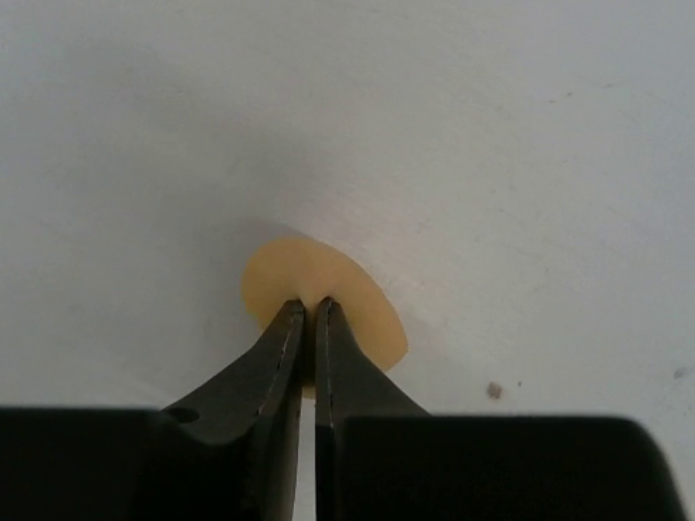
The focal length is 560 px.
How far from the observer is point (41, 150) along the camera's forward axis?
170mm

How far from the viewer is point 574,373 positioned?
20.3 centimetres

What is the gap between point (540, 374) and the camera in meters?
0.201

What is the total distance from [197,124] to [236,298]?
5.8 centimetres

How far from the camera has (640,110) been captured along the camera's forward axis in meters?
0.200

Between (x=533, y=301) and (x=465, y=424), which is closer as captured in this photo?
(x=465, y=424)

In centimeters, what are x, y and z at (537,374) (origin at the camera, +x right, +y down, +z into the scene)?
(6.8, 4.1, 20.1)

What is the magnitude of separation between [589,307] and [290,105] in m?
0.128

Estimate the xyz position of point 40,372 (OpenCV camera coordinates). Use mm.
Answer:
(-98, 36, 175)

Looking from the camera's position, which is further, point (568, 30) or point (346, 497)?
point (568, 30)

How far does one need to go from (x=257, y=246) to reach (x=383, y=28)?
8.4cm

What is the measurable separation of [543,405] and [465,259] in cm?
6.2

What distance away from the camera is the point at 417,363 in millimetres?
194

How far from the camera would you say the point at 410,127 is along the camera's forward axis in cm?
18.7

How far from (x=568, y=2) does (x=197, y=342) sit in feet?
0.569

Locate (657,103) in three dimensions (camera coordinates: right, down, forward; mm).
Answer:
(113, -57, 201)

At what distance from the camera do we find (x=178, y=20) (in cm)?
17.4

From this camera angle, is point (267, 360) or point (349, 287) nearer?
point (267, 360)

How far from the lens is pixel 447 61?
18.8cm

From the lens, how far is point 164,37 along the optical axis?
0.173 m

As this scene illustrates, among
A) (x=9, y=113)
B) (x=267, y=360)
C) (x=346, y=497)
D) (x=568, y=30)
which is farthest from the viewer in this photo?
(x=568, y=30)

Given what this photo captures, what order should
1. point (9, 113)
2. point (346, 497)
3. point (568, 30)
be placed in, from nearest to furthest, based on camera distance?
1. point (346, 497)
2. point (9, 113)
3. point (568, 30)

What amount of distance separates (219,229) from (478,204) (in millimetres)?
89
